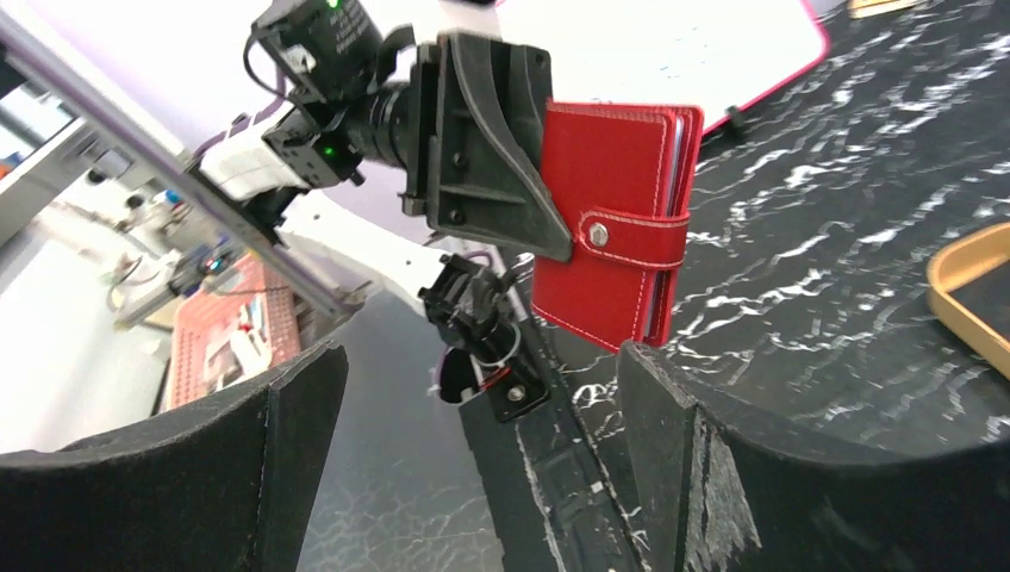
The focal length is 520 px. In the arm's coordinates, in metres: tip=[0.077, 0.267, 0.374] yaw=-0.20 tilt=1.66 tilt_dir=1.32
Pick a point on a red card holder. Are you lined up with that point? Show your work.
Red card holder: at (615, 161)
Where the gripper would land if it went straight down: below the image
Error right in the image ≈ 0.051 m
Error up in the image ≈ 0.093 m
Image right, in the arm's axes = (cos(yaw), sin(yaw)) = (cos(-0.20), sin(-0.20)) = (0.980, -0.199)
Image up, in the arm's axes = (-sin(yaw), cos(yaw)) = (0.199, 0.980)
Move = error right × image right + error up × image up = 0.051 × (0.980, -0.199) + 0.093 × (0.199, 0.980) = (0.068, 0.081) m
New position = tip + move = (0.077, 0.267) + (0.068, 0.081) = (0.145, 0.348) m
Length of the move = √(0.068² + 0.081²) = 0.106 m
Lined up (within 0.02 m)? 0.106 ≥ 0.02, so no
